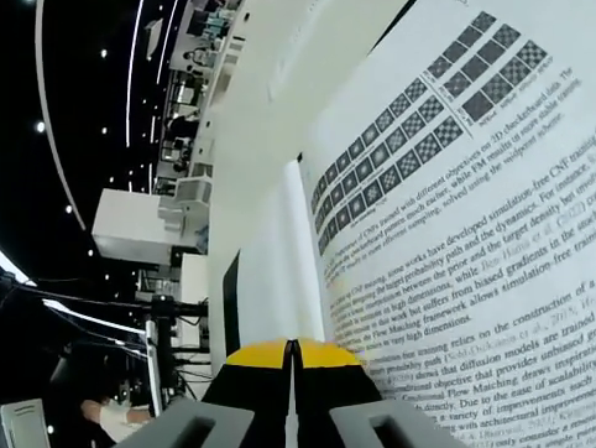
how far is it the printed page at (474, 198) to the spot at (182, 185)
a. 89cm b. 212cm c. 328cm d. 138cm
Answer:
c
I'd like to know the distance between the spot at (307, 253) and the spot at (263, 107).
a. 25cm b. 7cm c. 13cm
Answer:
a
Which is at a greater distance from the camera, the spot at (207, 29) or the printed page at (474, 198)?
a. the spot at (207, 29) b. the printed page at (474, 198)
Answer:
a
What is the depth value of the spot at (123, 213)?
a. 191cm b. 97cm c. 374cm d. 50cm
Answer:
c
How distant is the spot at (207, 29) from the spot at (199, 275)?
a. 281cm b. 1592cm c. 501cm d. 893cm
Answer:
c
